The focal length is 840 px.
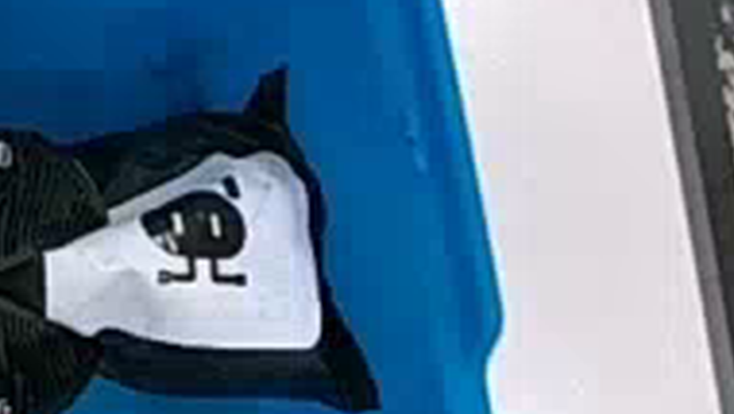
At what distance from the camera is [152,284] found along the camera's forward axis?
0.630ft

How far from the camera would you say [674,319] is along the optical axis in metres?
0.338

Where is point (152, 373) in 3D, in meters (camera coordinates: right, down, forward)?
(-0.050, 0.039, 0.191)

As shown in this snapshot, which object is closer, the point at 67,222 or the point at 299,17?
the point at 67,222

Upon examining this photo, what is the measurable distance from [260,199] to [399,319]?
0.153 ft

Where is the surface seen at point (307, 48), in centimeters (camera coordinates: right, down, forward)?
(-1.5, -3.9, 21.5)

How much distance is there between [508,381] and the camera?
0.286m

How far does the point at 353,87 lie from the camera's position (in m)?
0.203

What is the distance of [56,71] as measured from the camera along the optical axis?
227mm

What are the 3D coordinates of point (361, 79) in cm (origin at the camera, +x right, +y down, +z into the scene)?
(-0.1, -3.0, 20.1)

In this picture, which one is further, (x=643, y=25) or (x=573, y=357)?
(x=643, y=25)

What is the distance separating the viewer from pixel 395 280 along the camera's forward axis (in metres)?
0.197

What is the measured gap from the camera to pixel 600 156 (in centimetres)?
33.0

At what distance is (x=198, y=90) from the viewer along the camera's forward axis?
0.239 metres

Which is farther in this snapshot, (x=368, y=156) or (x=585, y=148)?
(x=585, y=148)

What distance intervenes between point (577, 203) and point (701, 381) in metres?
0.096

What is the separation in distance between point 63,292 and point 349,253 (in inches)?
2.77

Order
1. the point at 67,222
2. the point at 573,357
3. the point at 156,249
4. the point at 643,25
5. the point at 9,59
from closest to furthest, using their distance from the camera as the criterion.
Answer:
the point at 67,222
the point at 156,249
the point at 9,59
the point at 573,357
the point at 643,25

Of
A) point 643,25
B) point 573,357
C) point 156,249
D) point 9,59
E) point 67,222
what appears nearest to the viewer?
point 67,222

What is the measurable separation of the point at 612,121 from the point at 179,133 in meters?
0.195

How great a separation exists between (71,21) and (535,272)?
6.93 inches

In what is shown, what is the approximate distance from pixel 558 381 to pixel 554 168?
79 mm

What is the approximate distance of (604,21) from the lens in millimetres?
344
